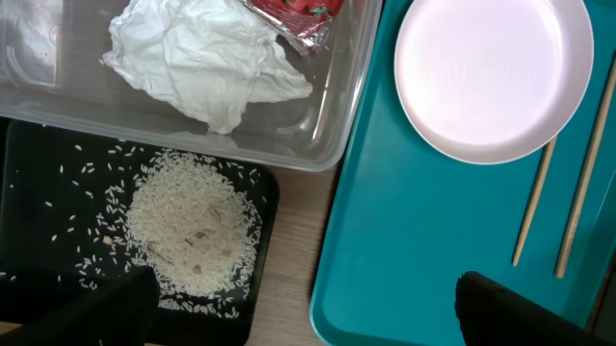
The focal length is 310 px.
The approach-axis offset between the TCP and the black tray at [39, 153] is 20.0 centimeters.
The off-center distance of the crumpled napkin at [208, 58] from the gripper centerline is 8.2 centimeters left.
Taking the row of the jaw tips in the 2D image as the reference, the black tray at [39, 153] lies above it.
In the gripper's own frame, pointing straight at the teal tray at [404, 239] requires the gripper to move down.
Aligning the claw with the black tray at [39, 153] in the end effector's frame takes 25.4 centimeters left and 3.9 centimeters down.
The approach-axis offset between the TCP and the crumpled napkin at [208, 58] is 19.8 centimeters.
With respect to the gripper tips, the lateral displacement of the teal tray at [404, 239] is 10.0 centimeters right.
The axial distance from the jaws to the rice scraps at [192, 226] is 18.4 centimeters.
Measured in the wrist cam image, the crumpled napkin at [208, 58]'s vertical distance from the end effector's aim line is 4.5 centimeters up.
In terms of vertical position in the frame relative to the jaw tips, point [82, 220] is further up.
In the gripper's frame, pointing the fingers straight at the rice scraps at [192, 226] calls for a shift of 11.5 centimeters left and 11.0 centimeters down.
